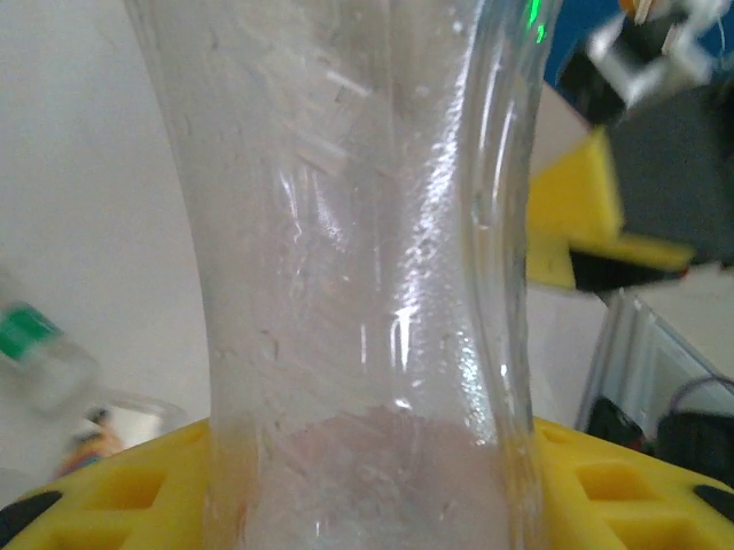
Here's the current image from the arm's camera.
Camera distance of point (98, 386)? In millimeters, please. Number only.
306
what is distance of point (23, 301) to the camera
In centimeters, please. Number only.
30.8
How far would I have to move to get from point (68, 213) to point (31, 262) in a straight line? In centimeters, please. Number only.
4.8
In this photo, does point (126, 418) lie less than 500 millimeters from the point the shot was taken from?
yes
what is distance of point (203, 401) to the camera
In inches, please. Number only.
13.1
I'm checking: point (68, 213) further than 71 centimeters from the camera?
no
